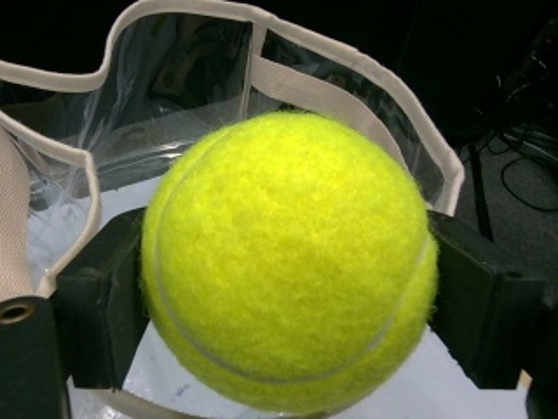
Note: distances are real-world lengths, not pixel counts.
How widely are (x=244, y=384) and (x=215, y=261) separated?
0.082 feet

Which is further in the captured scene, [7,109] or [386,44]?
[386,44]

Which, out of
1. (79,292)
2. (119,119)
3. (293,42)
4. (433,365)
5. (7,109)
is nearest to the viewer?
(79,292)

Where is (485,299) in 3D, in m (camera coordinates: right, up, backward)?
(0.038, -0.017, -0.074)

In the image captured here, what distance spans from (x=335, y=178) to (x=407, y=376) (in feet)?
1.024

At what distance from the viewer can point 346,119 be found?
0.281m

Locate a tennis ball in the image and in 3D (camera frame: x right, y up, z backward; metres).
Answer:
(288, 261), at (0.002, -0.009, -0.065)

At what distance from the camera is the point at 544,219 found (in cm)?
141.2

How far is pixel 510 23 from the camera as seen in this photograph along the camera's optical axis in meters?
1.277

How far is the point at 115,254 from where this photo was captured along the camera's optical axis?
0.239 feet

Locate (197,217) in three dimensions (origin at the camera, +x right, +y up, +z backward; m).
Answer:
(-0.015, -0.001, -0.070)

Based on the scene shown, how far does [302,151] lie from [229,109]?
0.274 meters

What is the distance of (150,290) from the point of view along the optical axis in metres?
0.077

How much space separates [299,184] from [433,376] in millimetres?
327

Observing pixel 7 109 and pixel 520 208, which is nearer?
pixel 7 109

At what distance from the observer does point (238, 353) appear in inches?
2.69

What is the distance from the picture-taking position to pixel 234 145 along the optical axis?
0.243 ft

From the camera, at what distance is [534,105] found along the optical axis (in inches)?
65.64
